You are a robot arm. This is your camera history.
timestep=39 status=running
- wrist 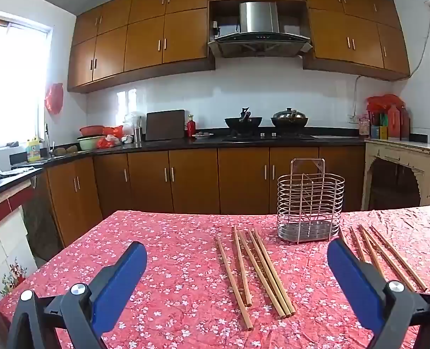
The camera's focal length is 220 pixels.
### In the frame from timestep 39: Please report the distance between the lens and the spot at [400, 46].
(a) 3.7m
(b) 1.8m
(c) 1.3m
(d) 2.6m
c

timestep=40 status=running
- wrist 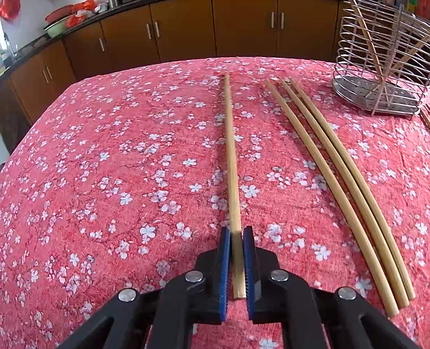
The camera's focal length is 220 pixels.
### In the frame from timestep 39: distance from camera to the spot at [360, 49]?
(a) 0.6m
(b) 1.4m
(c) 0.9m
b

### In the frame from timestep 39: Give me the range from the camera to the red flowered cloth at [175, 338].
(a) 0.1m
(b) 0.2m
b

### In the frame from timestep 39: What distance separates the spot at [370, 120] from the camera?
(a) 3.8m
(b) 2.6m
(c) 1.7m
c

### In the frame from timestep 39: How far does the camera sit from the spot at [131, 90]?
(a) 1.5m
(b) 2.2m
b

